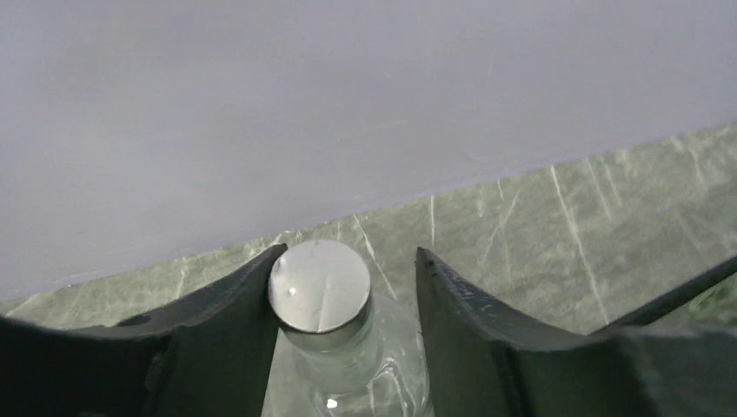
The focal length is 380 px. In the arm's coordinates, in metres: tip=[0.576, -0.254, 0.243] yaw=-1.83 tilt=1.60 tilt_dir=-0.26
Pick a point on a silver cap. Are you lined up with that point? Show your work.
Silver cap: at (318, 281)
Spot straight below the gripper: (377, 399)
Error right in the image ≈ -0.008 m
Error up in the image ≈ -0.025 m, ignoring height (the point only appears above the landing spot because of the viewpoint)
Image right, in the arm's axes = (cos(yaw), sin(yaw)) = (cos(-1.83), sin(-1.83)) = (-0.256, -0.967)
Image up, in the arm's axes = (-sin(yaw), cos(yaw)) = (0.967, -0.256)
Move = error right × image right + error up × image up = -0.008 × (-0.256, -0.967) + (-0.025) × (0.967, -0.256) = (-0.022, 0.014) m
New position = tip + move = (0.576, -0.254) + (-0.022, 0.014) = (0.554, -0.240) m
Distance to move = √((-0.022)² + 0.014²) = 0.026 m
Lined up (within 0.02 m)? 0.026 ≥ 0.02, so no
